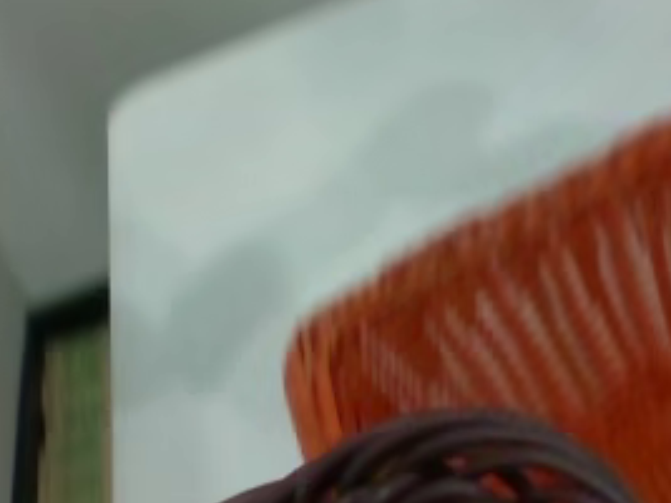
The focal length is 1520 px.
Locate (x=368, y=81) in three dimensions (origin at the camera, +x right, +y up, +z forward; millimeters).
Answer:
(17, 88, 784)

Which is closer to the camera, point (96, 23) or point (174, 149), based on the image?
point (174, 149)

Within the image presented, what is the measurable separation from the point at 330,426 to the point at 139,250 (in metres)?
0.287

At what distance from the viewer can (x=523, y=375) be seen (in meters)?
0.549

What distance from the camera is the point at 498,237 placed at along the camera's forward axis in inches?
20.92

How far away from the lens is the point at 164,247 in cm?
73.6

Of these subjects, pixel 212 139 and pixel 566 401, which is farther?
pixel 212 139

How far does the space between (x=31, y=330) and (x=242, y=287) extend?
0.968 m

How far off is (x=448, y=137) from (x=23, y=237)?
34.79 inches

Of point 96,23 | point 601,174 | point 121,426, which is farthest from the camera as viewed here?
point 96,23

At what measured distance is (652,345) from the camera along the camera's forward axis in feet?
1.824

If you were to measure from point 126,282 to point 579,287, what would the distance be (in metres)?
0.258

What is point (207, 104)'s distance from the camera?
2.719 feet

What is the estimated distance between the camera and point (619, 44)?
2.383ft

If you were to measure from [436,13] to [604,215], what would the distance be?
0.978 feet

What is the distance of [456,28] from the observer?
79.4 cm

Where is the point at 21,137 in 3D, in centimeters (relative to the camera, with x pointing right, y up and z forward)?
(-29.6, 10.8, 143.9)

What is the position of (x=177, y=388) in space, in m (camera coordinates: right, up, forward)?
(-0.067, -0.058, 0.647)

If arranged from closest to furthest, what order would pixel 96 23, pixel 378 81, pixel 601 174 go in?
pixel 601 174
pixel 378 81
pixel 96 23

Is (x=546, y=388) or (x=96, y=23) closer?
(x=546, y=388)

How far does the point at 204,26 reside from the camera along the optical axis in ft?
4.458

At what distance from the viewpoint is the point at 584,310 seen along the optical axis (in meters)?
0.550

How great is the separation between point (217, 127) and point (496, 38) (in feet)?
0.507
